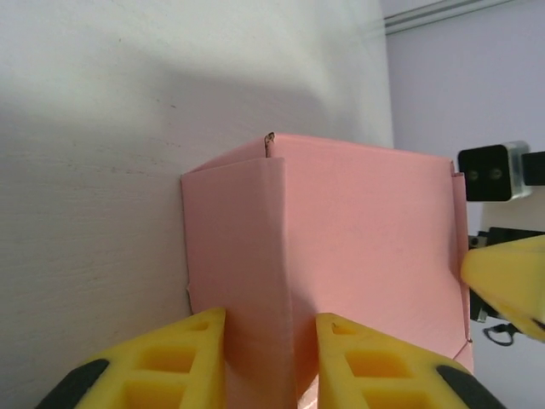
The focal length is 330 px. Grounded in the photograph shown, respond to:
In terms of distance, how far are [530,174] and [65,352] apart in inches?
10.05

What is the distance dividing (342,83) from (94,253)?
0.281 metres

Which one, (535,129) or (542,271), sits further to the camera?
(535,129)

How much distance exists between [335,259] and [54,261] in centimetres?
7.0

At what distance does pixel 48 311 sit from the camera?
0.066 m

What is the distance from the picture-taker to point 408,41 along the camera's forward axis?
2.362 ft

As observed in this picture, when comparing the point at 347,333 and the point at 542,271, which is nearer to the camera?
the point at 347,333

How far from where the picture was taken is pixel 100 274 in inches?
3.00

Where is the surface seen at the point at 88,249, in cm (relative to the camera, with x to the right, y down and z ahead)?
(-4.1, 1.0, 7.4)

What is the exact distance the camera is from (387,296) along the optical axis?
12.0 centimetres

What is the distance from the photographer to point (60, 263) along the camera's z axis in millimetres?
68

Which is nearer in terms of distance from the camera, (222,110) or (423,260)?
(222,110)

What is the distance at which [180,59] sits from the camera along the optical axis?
0.349ft

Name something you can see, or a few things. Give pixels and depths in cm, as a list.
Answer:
- box [366, 230]: 11.3 cm

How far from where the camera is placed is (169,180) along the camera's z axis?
99 millimetres

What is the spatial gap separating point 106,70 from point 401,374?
9.6cm

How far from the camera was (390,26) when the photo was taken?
0.725 m

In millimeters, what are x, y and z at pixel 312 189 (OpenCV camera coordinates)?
(12, -4, 92)
